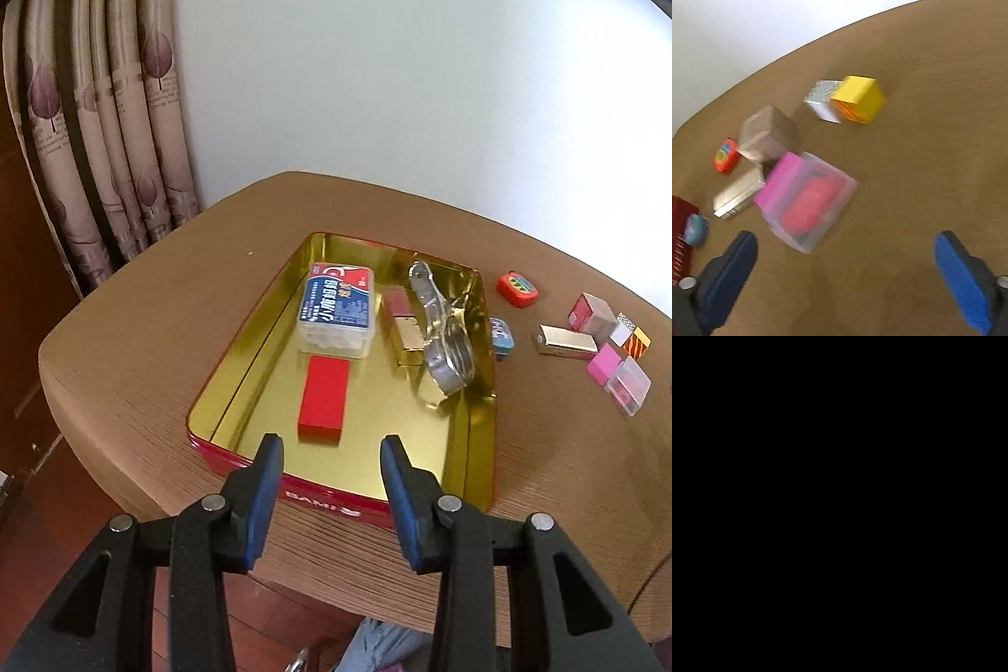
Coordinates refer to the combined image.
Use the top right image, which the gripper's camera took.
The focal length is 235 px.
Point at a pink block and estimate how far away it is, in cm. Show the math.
Position in the image: (781, 182)
Edge pixels: (776, 236), (826, 162)
Span in the image = √((826 − 776)² + (236 − 162)²) = 89 px
True span ≈ 7.1 cm
Distance = focal length × true span / span in the image = 235 × 7.1 / 89 = 18.7 cm
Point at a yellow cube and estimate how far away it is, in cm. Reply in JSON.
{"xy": [859, 99], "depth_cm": 18.0}
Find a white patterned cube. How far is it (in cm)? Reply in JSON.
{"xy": [823, 99], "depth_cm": 19.9}
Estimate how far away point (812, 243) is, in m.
0.17
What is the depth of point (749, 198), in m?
0.21
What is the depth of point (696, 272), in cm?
23.0
